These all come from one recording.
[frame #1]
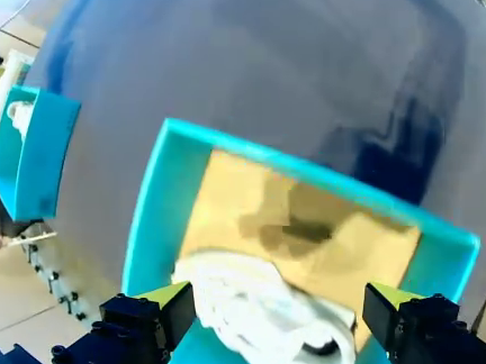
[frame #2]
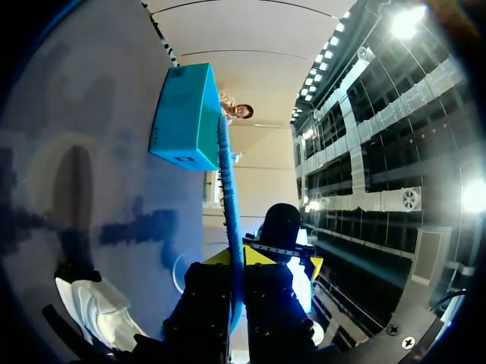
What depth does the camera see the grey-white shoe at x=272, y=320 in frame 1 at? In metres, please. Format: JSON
{"estimate_m": 0.246}
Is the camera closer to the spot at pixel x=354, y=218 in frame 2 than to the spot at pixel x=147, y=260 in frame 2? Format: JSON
{"estimate": false}
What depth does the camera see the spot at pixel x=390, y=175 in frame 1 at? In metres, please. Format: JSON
{"estimate_m": 0.308}
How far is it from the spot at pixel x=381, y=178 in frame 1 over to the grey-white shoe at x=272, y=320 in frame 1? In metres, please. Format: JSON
{"estimate_m": 0.253}
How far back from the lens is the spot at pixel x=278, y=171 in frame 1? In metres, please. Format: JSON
{"estimate_m": 0.345}
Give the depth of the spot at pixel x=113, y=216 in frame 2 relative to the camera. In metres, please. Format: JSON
{"estimate_m": 0.243}
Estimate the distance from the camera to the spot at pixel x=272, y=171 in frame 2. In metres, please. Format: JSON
{"estimate_m": 2.561}
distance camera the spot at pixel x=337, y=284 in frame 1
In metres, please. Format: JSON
{"estimate_m": 0.316}
